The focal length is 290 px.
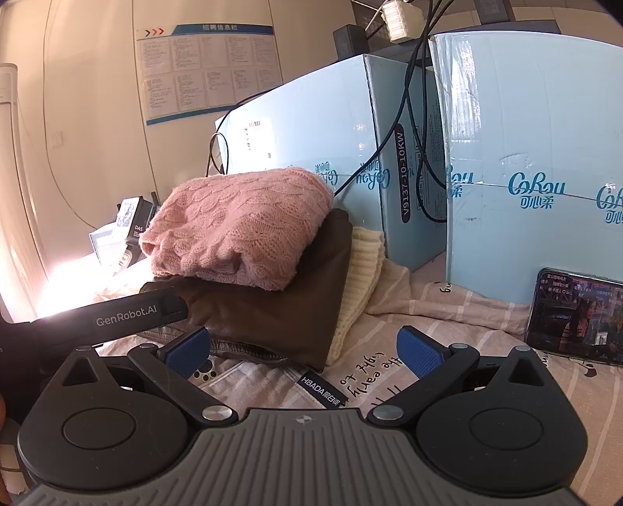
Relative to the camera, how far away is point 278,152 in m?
0.443

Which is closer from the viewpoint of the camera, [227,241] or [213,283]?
[227,241]

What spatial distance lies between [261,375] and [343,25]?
334.0 cm

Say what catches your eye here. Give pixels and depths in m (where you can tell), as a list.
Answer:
- sheet [448, 311]: 0.237 m
- phone [576, 315]

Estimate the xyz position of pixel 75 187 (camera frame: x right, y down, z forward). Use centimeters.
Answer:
(-139.6, -44.6, 135.7)

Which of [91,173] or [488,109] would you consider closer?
[488,109]

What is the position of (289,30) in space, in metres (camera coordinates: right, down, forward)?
(-0.109, -2.021, 1.974)

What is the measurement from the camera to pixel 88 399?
48 millimetres

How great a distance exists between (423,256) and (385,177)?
142mm

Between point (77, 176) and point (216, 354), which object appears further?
point (77, 176)

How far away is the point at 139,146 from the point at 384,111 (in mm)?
1826

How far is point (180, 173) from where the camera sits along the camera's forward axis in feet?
5.897

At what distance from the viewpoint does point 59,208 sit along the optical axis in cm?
131.1

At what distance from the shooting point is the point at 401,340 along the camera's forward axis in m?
0.123

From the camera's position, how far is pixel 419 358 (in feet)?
0.338

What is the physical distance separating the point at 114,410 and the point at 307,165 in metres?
0.387

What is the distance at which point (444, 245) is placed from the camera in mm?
410

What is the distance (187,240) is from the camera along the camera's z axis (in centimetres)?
27.2
